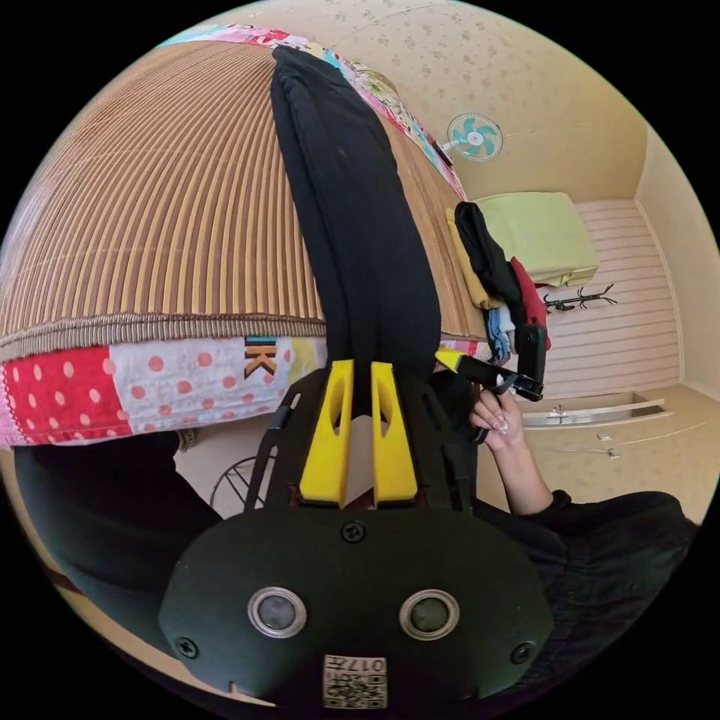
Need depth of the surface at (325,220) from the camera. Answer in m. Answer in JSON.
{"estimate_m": 0.148}
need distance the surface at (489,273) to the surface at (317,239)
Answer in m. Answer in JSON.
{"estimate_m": 0.469}
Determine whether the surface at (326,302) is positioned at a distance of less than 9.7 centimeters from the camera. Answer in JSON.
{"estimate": false}
